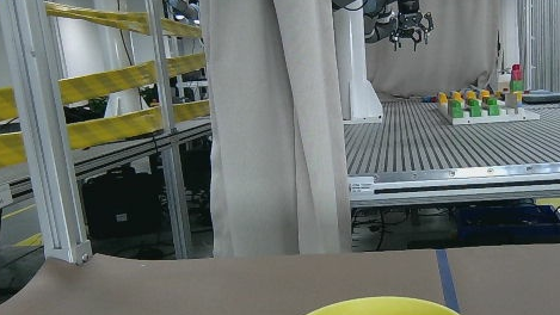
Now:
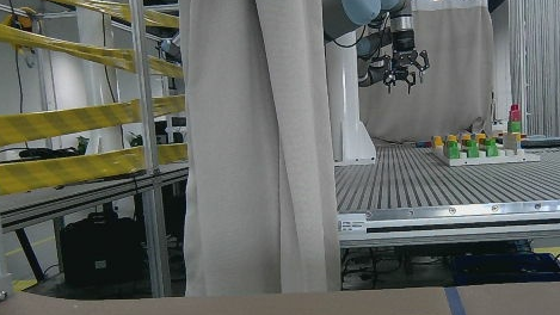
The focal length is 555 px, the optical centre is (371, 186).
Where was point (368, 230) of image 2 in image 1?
[375, 192]
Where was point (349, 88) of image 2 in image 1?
[356, 49]
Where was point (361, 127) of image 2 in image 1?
[368, 86]
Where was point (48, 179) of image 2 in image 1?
[77, 142]
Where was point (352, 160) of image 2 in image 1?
[360, 119]
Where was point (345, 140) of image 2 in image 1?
[353, 99]
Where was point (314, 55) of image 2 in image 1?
[324, 32]
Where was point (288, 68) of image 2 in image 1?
[301, 46]
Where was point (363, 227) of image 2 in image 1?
[371, 188]
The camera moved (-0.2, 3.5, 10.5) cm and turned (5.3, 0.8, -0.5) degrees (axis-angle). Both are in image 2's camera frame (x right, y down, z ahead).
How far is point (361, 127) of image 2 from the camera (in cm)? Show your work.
In image 1: (368, 86)
Lens distortion: small
With the camera's turn undone = (368, 86) rotated by (-5.3, -0.8, 0.5) degrees = (361, 138)
Shift in y = 138 − 127 = 11 px
Pixels from centre = 138 − 186 = -48 px
Depth = (focal length × move down − pixels from centre × move ahead) ÷ shift = (555 × 3.5 − (-48) × 10.5) ÷ 11 = (1942.5 − (-504)) ÷ 11 = 2446.5 ÷ 11 = 222.4 cm
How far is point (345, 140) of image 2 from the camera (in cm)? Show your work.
In image 1: (353, 99)
Lens distortion: small
With the camera's turn undone = (353, 99) rotated by (-5.3, -0.8, 0.5) degrees = (346, 151)
Shift in y = 151 − 140 = 11 px
Pixels from centre = 151 − 186 = -35 px
Depth = (focal length × move down − pixels from centre × move ahead) ÷ shift = (555 × 3.5 − (-35) × 10.5) ÷ 11 = (1942.5 − (-367.5)) ÷ 11 = 2310 ÷ 11 = 210.0 cm
